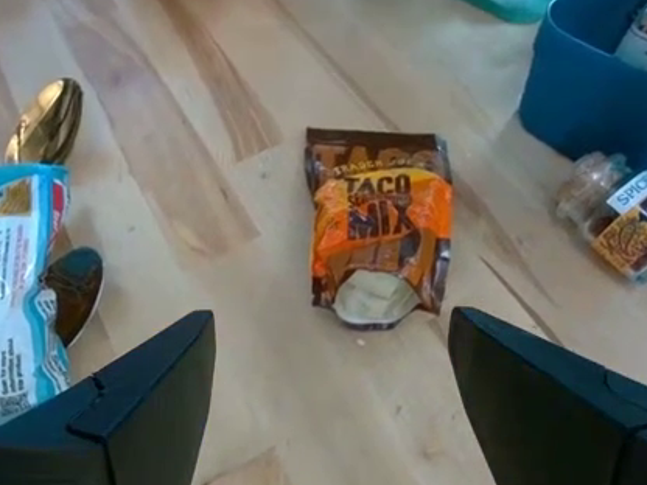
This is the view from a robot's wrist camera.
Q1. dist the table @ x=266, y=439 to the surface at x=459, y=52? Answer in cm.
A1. Roughly 26.3 cm

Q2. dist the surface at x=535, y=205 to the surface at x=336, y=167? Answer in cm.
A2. Roughly 10.7 cm

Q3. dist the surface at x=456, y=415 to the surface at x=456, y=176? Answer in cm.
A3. Roughly 12.8 cm

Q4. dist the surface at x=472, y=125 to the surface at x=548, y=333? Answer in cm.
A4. Roughly 12.8 cm

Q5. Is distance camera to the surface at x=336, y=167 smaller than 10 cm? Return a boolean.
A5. False

